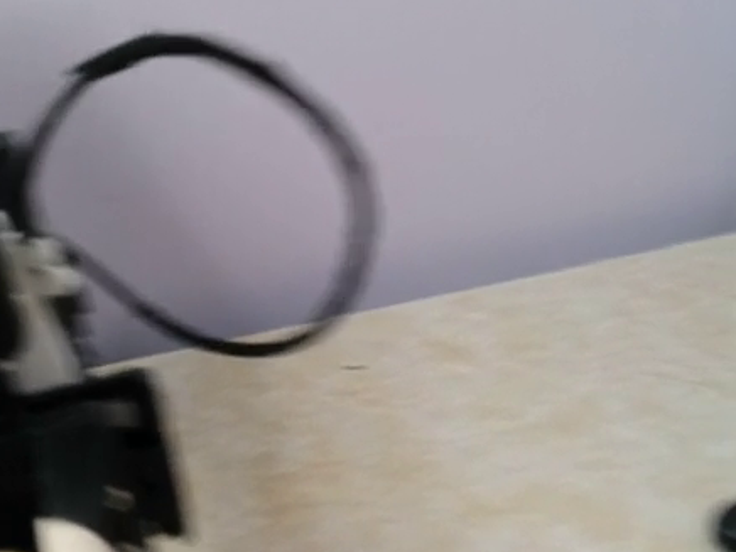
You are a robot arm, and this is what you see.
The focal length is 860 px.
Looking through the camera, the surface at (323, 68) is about 0.736 m away.
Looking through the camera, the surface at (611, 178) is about 0.863 m away.
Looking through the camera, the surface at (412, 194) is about 0.813 m away.
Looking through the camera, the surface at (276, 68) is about 0.725 m away.
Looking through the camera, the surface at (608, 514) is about 0.536 m away.
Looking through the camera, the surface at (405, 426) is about 0.638 m away.
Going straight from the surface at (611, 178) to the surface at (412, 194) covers 0.213 m.
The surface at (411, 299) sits 0.864 m from the camera.
